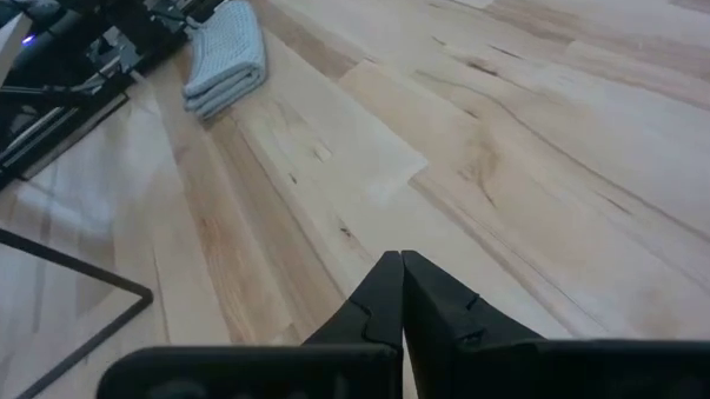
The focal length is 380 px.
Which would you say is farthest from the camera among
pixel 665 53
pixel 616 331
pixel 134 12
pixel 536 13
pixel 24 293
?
pixel 134 12

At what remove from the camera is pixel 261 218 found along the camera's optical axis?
0.988ft

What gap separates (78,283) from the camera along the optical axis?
366 mm

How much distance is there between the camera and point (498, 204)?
0.22 metres

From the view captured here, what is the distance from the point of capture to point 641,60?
22.7 cm

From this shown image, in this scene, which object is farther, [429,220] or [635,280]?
[429,220]

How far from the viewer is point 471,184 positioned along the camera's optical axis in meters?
0.23

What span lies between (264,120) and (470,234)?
244 millimetres

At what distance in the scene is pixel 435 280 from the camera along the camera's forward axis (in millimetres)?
84

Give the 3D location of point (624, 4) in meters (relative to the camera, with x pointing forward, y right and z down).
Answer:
(0.256, 0.184, -0.134)

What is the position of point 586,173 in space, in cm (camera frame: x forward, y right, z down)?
(20.4, 12.6, -1.4)

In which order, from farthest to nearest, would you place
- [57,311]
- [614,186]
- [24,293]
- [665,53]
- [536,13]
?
[24,293], [57,311], [536,13], [665,53], [614,186]

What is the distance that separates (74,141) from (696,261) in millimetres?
719

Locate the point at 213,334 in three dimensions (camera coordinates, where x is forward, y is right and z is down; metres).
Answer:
(0.259, -0.096, 0.092)

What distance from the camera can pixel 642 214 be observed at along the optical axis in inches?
7.13

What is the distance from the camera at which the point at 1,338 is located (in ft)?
1.22

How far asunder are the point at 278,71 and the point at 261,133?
0.311ft

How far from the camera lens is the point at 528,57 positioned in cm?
26.9

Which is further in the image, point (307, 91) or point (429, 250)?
point (307, 91)

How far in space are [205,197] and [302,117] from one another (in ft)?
0.38

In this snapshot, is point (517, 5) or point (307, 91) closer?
point (517, 5)

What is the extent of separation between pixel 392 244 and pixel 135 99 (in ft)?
1.68

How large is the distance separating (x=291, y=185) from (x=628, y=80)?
0.780 feet
